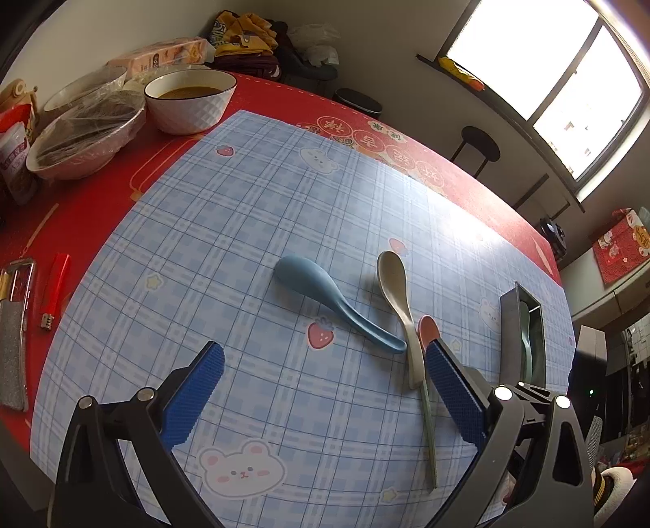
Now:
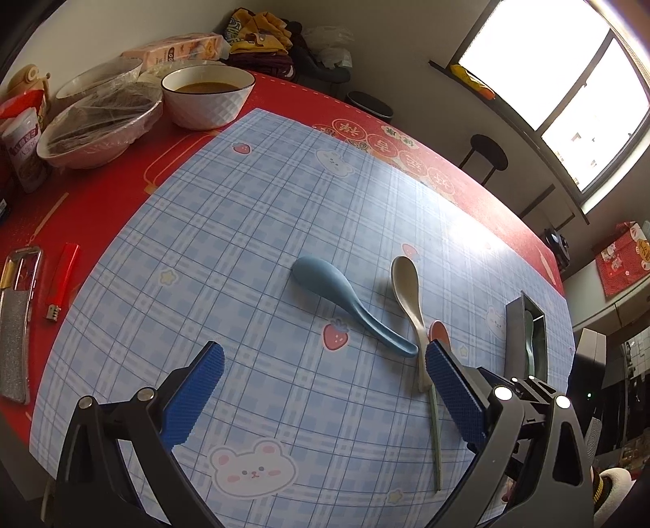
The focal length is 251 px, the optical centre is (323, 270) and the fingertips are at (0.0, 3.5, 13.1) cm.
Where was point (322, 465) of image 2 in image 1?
[311, 464]
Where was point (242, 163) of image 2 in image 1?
[225, 166]
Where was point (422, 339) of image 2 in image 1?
[411, 334]
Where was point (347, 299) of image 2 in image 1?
[332, 297]
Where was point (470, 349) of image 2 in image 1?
[463, 343]
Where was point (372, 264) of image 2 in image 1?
[357, 260]
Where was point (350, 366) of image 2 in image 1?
[337, 364]
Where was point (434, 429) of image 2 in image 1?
[427, 426]
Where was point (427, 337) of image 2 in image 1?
[415, 333]
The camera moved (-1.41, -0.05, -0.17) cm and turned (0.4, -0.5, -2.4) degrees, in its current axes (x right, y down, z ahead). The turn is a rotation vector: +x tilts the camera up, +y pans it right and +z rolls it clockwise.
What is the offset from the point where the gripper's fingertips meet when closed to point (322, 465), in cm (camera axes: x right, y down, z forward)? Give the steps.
Match in image 1: (311, 464)
Lens distortion: too large to triangulate
Depth by eye: about 16.0 cm
Right of the camera: about 0.0 cm
Down from the camera: about 16.1 cm
From the fingertips = (right, down, depth) - fingertips = (0.0, 16.1, 16.0) - (0.0, 3.5, 13.1) = (0.0, 12.6, 2.9) cm
Is that point where the fingertips would close? no
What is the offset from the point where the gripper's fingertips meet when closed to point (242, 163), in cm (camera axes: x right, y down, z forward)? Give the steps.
Match in image 1: (225, 166)
Lens distortion: too large to triangulate
Depth by eye: about 29.0 cm
Right of the camera: about -10.4 cm
Down from the camera: about -13.7 cm
From the fingertips = (right, down, depth) - fingertips = (-10.4, -13.7, 29.0) - (0.0, 3.5, 13.1) = (-10.4, -17.2, 15.9) cm
Is that point where the fingertips would close? no
